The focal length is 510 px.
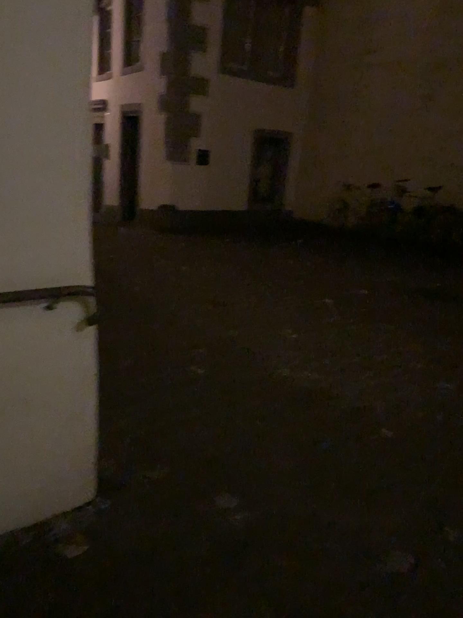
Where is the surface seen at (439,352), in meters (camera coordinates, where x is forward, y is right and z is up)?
(3.85, 1.57, -0.38)

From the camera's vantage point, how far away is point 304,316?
450cm

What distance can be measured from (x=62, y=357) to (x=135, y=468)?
676 mm

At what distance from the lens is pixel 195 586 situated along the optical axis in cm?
162

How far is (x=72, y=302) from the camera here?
172 centimetres

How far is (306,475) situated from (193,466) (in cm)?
49

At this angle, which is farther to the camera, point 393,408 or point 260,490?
point 393,408

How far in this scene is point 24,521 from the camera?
1.85 m

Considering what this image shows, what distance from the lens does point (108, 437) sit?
2354mm

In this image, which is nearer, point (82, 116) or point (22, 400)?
point (82, 116)

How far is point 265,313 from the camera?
14.7 feet

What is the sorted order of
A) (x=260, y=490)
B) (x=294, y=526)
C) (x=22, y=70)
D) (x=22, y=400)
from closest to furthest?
(x=22, y=70)
(x=22, y=400)
(x=294, y=526)
(x=260, y=490)

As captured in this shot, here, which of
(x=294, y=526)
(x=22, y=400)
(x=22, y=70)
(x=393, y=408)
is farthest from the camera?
(x=393, y=408)

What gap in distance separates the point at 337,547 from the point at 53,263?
1.38m

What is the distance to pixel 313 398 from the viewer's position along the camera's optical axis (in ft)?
9.73

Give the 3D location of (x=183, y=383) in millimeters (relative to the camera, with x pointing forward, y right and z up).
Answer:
(2965, -274, -473)

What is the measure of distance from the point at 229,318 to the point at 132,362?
1263 mm

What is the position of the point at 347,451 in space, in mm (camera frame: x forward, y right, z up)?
(2422, 552, -706)

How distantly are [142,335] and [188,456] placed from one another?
154 cm

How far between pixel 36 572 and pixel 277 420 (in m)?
1.36

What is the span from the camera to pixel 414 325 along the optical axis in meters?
4.42

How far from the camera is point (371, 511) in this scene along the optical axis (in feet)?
6.57

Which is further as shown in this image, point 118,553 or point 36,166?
point 118,553
